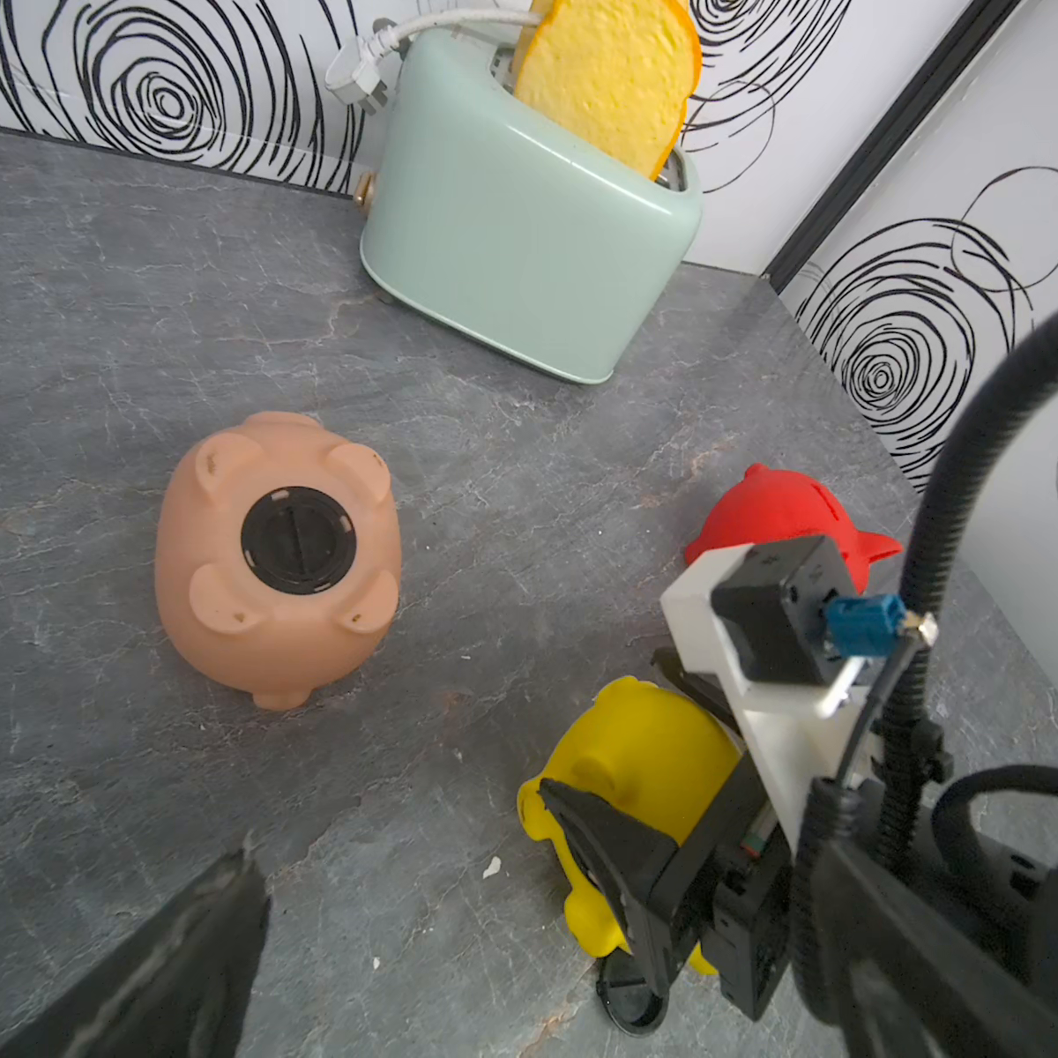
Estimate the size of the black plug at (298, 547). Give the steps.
True span ≈ 4.3 cm
Opposite edges: (298, 487), (298, 595)
Span in the image = 595 − 487 = 108 px
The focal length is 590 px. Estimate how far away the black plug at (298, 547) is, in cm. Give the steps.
Distance = focal length × true span / span in the image = 590 × 4.3 / 108 = 23.5 cm
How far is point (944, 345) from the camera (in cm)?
71.1
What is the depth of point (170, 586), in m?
0.226
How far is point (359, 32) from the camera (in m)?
0.481
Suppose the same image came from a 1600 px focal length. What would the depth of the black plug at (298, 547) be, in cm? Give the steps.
Distance = focal length × true span / span in the image = 1600 × 4.3 / 108 = 63.7 cm
